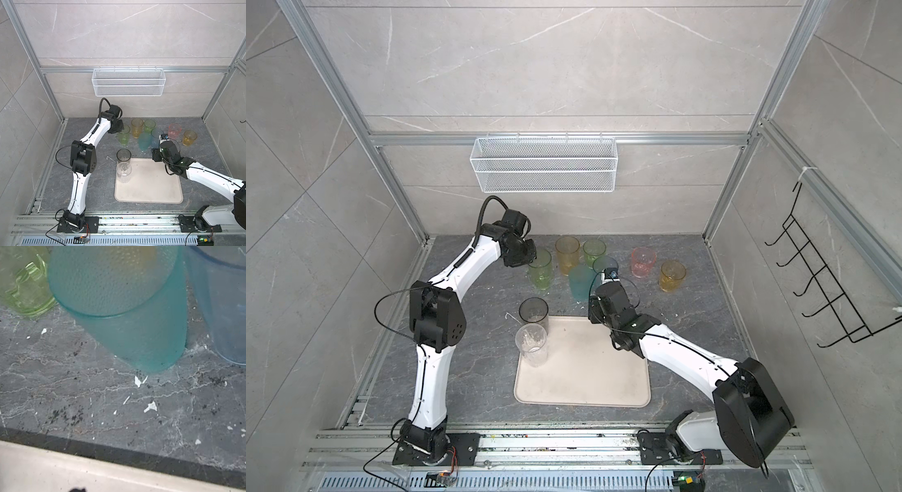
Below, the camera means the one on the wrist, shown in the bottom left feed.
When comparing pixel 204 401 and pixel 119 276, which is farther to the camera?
pixel 204 401

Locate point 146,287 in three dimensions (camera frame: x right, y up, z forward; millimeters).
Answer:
(13, 41, 158)

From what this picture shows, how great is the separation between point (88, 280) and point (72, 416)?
5.29 inches

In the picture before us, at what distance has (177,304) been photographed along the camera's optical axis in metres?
0.180

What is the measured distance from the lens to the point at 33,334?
317 millimetres

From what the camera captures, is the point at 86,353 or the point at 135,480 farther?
the point at 86,353

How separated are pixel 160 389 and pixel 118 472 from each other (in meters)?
0.067

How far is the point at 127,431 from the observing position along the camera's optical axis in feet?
0.838

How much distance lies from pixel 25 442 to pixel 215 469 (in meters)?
0.158

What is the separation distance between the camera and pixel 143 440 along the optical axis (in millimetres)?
249

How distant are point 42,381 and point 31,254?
0.346 ft

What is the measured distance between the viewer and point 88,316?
16.3 cm

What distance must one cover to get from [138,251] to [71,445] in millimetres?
162

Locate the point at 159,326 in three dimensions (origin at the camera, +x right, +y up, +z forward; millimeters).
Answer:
(23, 25, 183)

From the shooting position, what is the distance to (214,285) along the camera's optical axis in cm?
13.7

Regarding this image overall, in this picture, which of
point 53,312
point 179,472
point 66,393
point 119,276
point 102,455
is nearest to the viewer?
point 119,276

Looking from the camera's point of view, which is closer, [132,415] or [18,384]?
[132,415]

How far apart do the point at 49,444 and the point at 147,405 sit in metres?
0.087

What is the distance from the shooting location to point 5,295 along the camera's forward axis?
10.75 inches

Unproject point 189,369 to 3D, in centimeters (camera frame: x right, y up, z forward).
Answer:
(5.7, 0.0, 25.4)

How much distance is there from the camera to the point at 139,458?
9.68 inches

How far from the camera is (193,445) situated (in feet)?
0.769

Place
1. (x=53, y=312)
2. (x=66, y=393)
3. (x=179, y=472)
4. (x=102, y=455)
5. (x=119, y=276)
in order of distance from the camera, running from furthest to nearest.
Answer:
(x=53, y=312), (x=66, y=393), (x=102, y=455), (x=179, y=472), (x=119, y=276)
